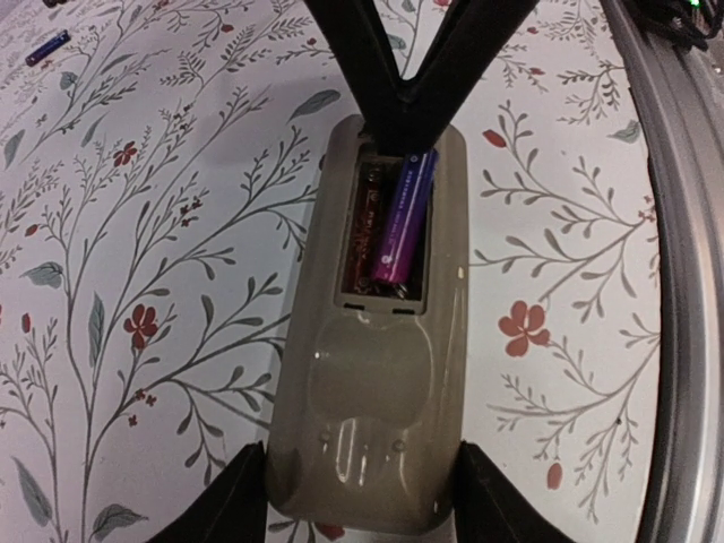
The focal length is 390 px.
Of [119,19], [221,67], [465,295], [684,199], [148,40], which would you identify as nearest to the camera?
[465,295]

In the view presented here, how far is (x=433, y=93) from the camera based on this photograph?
8.7 centimetres

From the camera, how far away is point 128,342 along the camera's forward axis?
0.119m

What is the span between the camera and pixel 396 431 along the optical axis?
84 mm

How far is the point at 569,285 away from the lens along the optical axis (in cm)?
12.1

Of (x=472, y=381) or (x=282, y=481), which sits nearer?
(x=282, y=481)

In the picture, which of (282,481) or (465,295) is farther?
(465,295)

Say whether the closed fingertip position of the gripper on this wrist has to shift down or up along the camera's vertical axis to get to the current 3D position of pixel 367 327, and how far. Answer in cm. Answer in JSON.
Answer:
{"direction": "up", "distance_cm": 3.7}

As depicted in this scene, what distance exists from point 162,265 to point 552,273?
141mm

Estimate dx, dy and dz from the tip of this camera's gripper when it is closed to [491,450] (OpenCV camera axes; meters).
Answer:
(0.039, 0.003, 0.008)

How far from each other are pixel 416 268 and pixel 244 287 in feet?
0.193

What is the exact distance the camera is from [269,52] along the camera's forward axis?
178 millimetres

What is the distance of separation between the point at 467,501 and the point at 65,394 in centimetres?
14.2

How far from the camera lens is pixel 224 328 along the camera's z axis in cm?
12.1

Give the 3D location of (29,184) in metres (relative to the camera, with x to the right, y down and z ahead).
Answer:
(-0.180, -0.045, 0.155)

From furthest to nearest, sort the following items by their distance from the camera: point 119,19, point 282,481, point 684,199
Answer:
1. point 119,19
2. point 684,199
3. point 282,481

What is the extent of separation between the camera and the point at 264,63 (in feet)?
0.572

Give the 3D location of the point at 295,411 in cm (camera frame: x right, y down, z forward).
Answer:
(-1.5, 3.5, 8.8)

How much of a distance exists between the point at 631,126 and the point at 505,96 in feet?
0.230

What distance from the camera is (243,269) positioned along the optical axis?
5.07 inches

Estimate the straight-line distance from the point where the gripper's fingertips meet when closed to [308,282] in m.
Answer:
0.051

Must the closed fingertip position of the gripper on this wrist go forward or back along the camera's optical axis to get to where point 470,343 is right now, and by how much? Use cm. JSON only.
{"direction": "forward", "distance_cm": 2.2}

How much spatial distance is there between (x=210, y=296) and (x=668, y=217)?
0.189 meters

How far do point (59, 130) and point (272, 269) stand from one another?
172mm

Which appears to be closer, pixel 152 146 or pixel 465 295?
pixel 465 295

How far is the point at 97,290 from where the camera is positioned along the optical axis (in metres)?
0.128

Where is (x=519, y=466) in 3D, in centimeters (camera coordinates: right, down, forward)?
(4.9, 6.1, 9.9)
